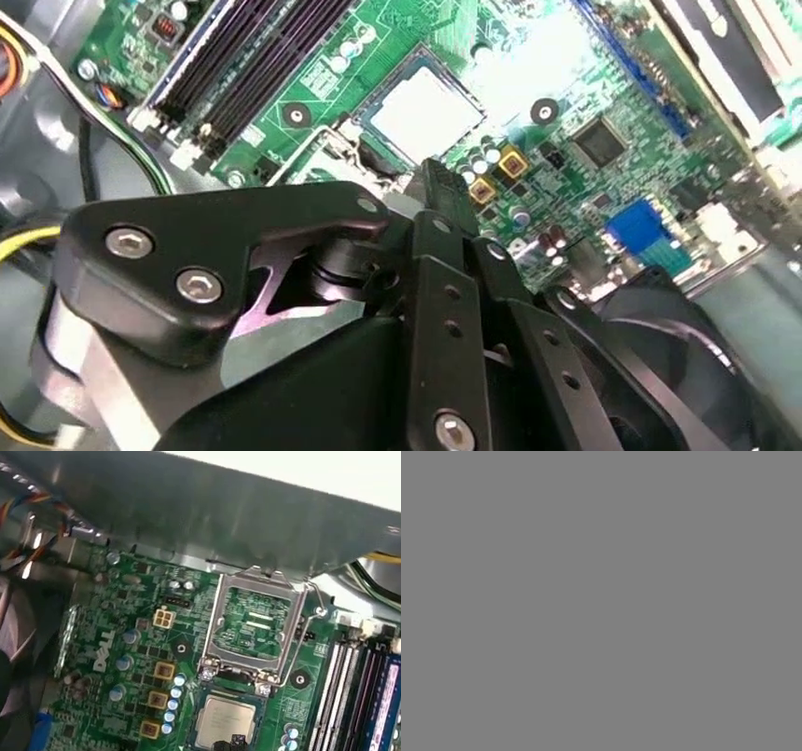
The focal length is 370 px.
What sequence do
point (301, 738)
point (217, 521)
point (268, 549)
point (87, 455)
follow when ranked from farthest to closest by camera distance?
1. point (301, 738)
2. point (268, 549)
3. point (217, 521)
4. point (87, 455)

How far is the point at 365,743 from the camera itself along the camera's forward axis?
20.9 centimetres

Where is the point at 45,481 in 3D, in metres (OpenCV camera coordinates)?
(-0.061, -0.047, 0.146)

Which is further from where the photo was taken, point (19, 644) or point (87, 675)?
point (87, 675)

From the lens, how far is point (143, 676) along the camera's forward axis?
22.7 cm

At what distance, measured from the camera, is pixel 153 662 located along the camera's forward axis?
22.7cm

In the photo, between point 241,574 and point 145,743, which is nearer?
point 241,574

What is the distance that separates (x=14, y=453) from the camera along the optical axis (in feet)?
0.399

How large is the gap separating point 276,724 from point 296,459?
0.175 metres

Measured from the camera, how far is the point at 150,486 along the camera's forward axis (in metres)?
0.119

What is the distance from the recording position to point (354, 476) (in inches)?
3.42

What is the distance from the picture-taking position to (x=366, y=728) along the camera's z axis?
0.210m

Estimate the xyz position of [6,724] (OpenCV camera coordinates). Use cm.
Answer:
(-8.7, 5.6, 16.5)

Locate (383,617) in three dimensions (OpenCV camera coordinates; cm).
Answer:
(11.6, 1.0, 23.0)

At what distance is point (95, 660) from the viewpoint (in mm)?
229

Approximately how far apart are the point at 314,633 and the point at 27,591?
157mm

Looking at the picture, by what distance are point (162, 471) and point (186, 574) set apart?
0.128m

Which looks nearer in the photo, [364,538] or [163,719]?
[364,538]

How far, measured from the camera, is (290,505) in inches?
4.00

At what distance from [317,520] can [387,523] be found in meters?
0.019

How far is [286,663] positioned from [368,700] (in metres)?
0.052

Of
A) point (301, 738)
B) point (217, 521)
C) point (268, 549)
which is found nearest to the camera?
point (217, 521)

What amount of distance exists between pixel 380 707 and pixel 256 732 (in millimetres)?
72
